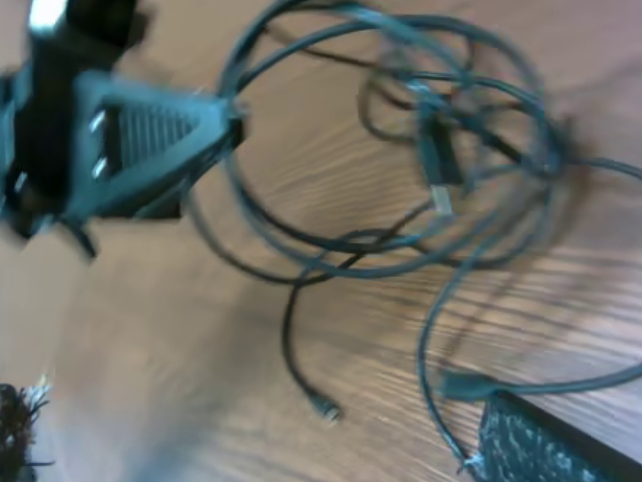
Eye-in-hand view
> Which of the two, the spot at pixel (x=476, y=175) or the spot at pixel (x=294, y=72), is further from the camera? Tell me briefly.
The spot at pixel (x=294, y=72), by depth.
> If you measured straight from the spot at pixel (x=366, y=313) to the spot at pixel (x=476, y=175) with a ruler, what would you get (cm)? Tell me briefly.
Roughly 12.0cm.
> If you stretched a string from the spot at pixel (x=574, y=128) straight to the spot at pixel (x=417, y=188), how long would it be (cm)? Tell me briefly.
~10.5cm
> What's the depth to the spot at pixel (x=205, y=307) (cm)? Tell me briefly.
I'd say 52.0cm.
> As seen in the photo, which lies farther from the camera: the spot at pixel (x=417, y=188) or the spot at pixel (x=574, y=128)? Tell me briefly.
The spot at pixel (x=417, y=188) is more distant.
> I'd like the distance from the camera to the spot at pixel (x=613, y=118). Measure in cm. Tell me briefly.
Depth: 27.5cm.
